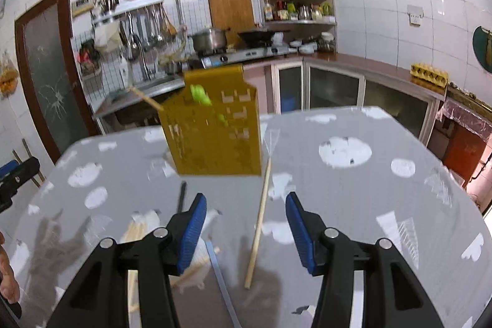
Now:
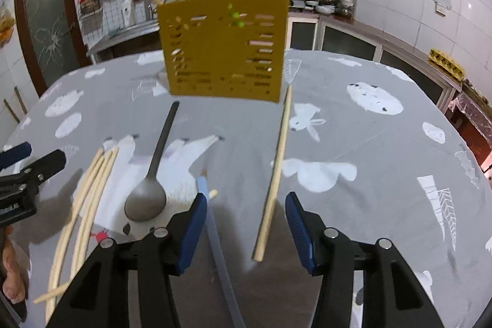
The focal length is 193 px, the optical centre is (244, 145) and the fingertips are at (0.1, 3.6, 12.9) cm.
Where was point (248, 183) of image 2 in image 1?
[239, 241]
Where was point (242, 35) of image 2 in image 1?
[225, 129]
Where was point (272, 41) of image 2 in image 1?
[247, 133]
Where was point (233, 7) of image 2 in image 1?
[215, 110]
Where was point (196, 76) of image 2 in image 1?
[195, 162]
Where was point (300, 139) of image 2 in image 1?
[275, 205]
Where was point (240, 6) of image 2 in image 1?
[219, 110]
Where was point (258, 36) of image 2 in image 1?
[236, 130]
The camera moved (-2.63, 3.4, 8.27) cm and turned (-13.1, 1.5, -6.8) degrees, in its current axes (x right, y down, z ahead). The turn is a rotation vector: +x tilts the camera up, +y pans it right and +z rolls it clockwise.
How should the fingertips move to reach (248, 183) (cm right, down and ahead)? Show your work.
Match in image 1: (239, 241)
Lens distortion: too large to triangulate
Depth by eye ≈ 15.3 cm
Right of the camera = (x - centre x) · depth / focal length = (248 - 244) · 15.3 / 193 = 0.3 cm
Down from the camera = (y - centre y) · depth / focal length = (183 - 145) · 15.3 / 193 = 3.0 cm
Offset = (right, down, depth) - fingertips = (0.3, 3.0, 15.3) - (0.1, 3.6, 12.9) = (0.2, -0.6, 2.4) cm
Is that point where the fingertips would close? no
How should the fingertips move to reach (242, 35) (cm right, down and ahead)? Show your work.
Match in image 1: (225, 129)
Lens distortion: too large to triangulate
Depth by eye ≈ 18.5 cm
Right of the camera ≈ -0.2 cm
Down from the camera ≈ -12.0 cm
Offset = (right, down, depth) - fingertips = (-0.2, -12.0, 18.5) - (0.1, 3.6, 12.9) = (-0.3, -15.6, 5.6) cm
Is that point where the fingertips would close? no
